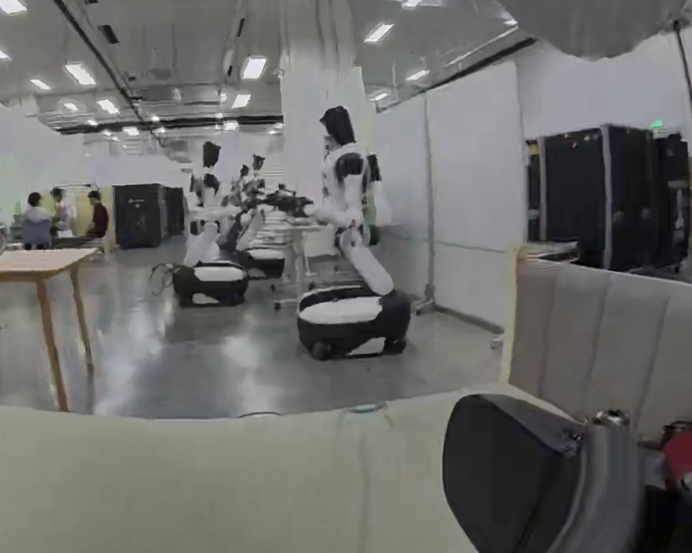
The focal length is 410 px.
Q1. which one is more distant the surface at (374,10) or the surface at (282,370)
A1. surface at (374,10)

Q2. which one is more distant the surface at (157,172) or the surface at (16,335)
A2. surface at (157,172)

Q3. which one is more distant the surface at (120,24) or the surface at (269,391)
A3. surface at (120,24)

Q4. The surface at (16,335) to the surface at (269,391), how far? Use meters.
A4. 2.14

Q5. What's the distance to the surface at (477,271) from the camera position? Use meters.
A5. 2.97

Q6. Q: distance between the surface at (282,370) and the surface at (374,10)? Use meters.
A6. 7.32

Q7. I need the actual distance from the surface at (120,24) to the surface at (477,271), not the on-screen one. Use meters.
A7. 8.16

